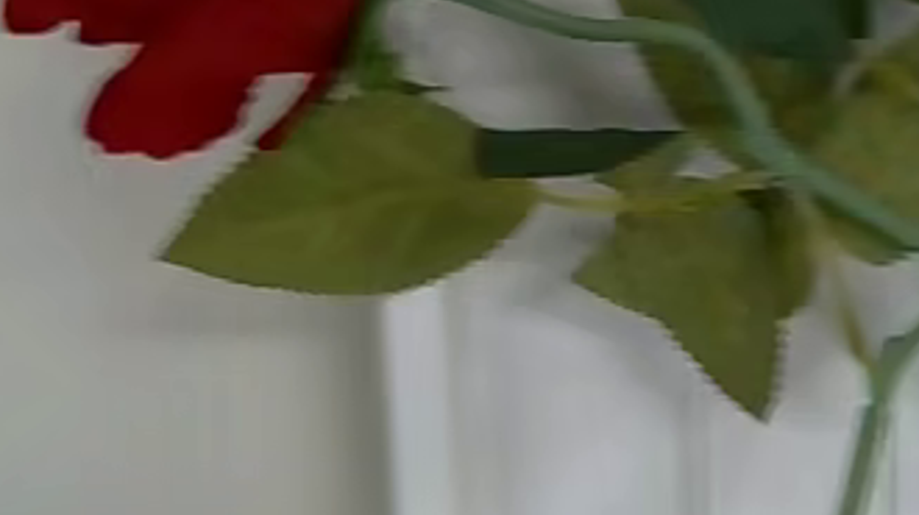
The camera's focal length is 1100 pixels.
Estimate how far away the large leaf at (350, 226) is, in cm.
22.5
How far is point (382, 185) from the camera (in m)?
0.23
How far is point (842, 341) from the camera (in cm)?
27.0
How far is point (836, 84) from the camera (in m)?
0.23
